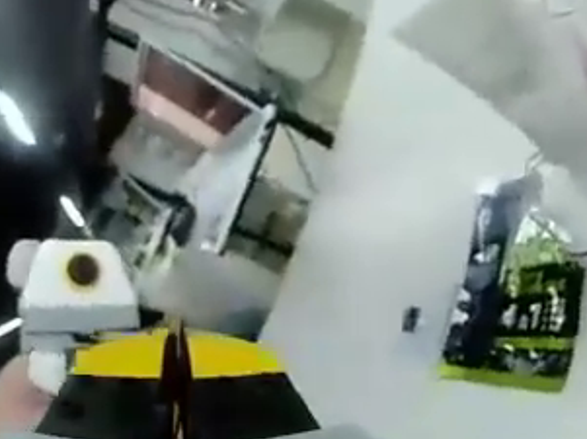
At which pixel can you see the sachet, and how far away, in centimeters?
(515, 293), 25.7 centimeters

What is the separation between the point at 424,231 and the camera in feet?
1.30

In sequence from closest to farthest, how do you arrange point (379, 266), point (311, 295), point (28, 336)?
point (28, 336) < point (379, 266) < point (311, 295)

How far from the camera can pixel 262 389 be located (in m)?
0.09

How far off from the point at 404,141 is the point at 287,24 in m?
3.14

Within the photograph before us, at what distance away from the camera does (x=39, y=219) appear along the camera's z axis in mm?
3955

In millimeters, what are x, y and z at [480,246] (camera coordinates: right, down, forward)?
(153, 27, 310)

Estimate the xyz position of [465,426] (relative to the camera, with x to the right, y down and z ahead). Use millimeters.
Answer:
(126, 142, 241)

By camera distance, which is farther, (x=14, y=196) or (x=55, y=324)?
(x=14, y=196)

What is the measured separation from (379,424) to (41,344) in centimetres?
26.6

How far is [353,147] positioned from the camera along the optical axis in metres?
0.65

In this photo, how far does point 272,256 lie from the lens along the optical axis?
200.1cm

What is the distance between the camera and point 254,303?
1883mm

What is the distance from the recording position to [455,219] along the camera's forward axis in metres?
0.36

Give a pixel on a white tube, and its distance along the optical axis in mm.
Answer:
(490,41), 128 mm

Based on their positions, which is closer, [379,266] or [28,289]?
[28,289]

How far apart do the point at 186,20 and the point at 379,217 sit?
4099mm

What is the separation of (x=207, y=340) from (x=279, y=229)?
74.61 inches

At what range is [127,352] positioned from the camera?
3.66 inches
